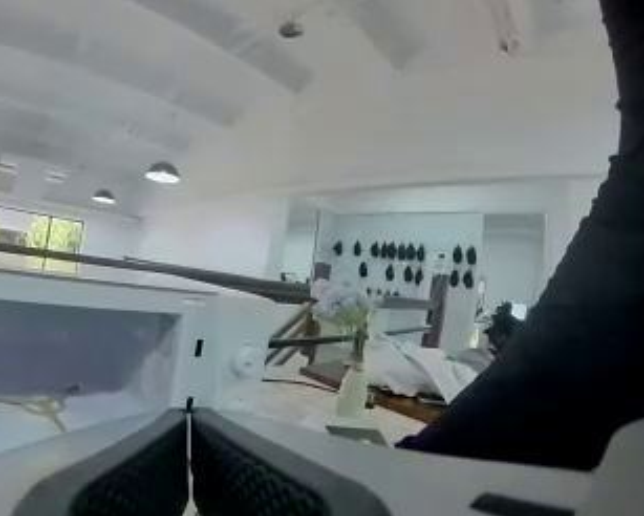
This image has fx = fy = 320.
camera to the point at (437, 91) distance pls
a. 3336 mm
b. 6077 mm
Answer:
a
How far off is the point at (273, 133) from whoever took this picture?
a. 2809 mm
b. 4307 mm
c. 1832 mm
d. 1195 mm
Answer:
b
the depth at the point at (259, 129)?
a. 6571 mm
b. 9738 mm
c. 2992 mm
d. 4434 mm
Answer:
d
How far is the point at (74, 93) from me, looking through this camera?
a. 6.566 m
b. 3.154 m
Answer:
b
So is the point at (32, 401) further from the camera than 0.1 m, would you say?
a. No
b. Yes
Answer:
b
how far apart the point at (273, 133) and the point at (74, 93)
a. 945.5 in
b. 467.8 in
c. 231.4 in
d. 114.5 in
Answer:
d
